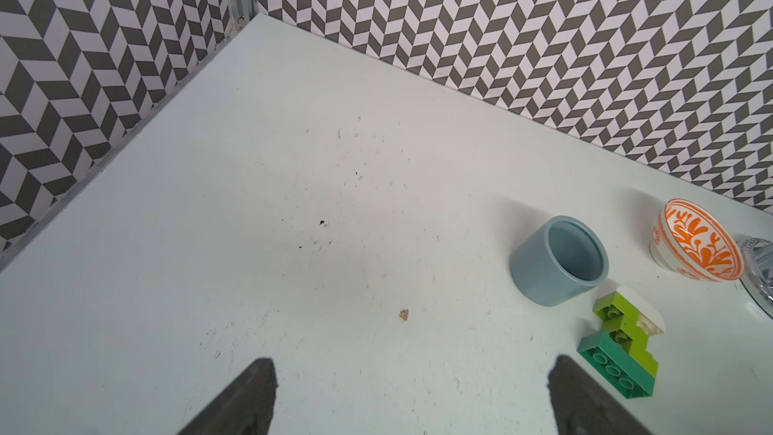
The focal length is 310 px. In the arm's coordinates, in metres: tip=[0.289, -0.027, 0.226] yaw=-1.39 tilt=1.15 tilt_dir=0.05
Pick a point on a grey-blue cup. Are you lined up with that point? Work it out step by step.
Grey-blue cup: at (558, 265)
Spot straight below the gripper: (325, 418)
Error right in the picture ≈ 0.207 m
Error up in the picture ≈ 0.117 m
Picture right, in the arm's axes = (cos(yaw), sin(yaw)) = (cos(-1.39), sin(-1.39)) = (0.180, -0.984)
Picture up, in the arm's axes = (-sin(yaw), cos(yaw)) = (0.984, 0.180)
Move = error right × picture right + error up × picture up = 0.207 × (0.180, -0.984) + 0.117 × (0.984, 0.180) = (0.152, -0.183) m
Goal = tip + move = (0.289, -0.027) + (0.152, -0.183) = (0.441, -0.210) m
Length of the move = √(0.152² + (-0.183)²) = 0.238 m
Lined up (within 0.02 m)? 0.238 ≥ 0.02, so no
